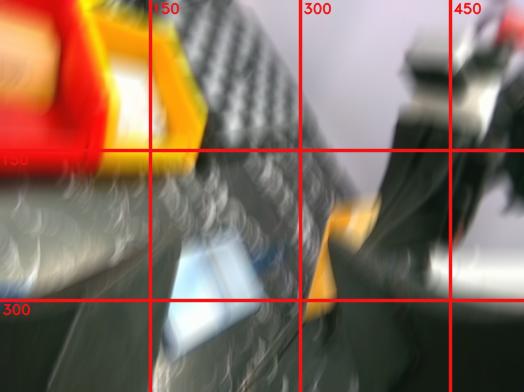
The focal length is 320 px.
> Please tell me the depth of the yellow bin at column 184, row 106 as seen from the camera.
40 cm
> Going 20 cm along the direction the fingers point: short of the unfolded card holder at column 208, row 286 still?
no
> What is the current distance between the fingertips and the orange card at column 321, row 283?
11 cm
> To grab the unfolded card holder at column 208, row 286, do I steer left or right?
left
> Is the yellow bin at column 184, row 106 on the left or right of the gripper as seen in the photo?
left
